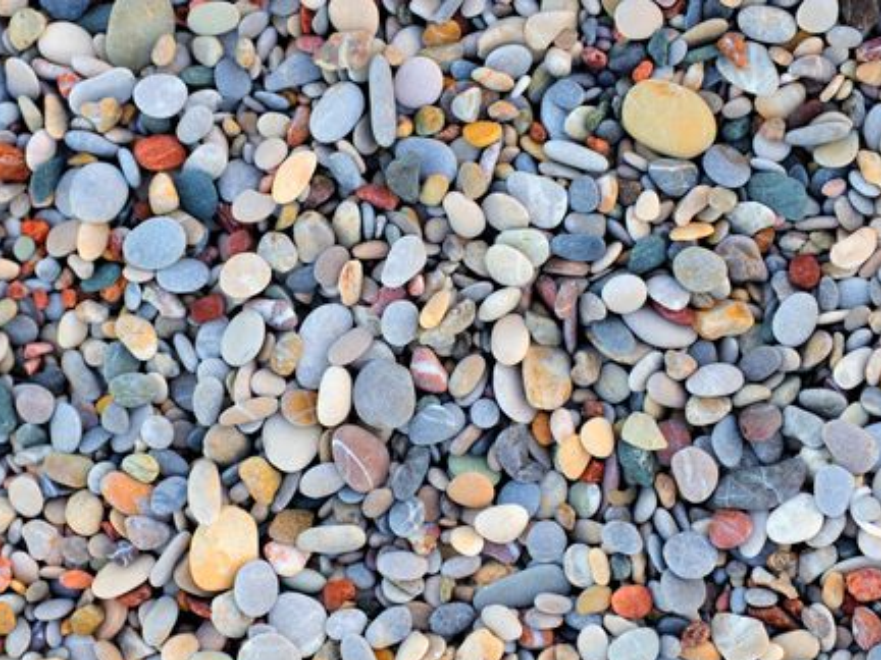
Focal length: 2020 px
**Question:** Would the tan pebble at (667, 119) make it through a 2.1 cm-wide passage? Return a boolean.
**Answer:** false

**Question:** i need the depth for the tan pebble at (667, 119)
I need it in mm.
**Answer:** 1024

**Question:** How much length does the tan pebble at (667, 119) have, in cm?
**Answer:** 5.0

